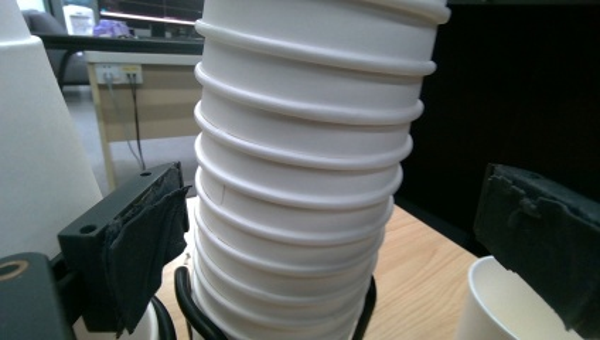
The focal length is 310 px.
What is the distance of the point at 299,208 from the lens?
0.10 metres

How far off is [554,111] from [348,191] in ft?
3.19

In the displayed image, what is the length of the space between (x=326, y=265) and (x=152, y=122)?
1.54 m

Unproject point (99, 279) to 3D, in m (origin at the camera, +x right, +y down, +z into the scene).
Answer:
(-0.039, 0.022, 0.060)

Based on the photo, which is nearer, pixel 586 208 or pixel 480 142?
pixel 586 208

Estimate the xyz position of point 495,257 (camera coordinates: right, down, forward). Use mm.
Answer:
(56, 25, 86)

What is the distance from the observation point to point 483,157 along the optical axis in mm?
967

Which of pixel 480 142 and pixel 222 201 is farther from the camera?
pixel 480 142

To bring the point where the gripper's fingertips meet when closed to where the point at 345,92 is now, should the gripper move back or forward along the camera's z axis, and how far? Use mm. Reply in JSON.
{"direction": "back", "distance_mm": 26}

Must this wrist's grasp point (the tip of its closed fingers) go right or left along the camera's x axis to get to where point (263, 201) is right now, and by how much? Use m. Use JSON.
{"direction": "left", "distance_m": 0.022}

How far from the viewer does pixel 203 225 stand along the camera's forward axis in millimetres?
102

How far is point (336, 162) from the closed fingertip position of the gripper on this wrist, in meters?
0.02

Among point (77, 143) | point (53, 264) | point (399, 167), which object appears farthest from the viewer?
point (399, 167)

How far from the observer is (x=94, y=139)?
2.22m

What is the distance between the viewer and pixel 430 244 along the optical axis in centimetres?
40.9

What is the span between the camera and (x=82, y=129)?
2360 millimetres

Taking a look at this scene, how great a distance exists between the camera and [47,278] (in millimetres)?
52

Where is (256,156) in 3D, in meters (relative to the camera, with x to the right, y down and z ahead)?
(-0.013, -0.004, 0.095)

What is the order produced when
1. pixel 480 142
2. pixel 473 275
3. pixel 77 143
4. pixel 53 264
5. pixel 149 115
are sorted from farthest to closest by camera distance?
pixel 149 115 > pixel 480 142 > pixel 473 275 > pixel 77 143 > pixel 53 264

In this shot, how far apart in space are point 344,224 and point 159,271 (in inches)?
2.30

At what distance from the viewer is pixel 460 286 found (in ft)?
1.12

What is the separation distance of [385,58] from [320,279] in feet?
0.26

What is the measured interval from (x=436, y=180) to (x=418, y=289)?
874 mm

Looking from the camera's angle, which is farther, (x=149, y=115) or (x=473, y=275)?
(x=149, y=115)

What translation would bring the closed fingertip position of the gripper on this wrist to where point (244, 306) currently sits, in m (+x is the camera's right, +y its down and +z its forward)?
(-0.032, 0.047, 0.007)

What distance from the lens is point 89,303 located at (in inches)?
2.46

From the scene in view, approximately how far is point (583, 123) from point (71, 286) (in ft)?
3.39
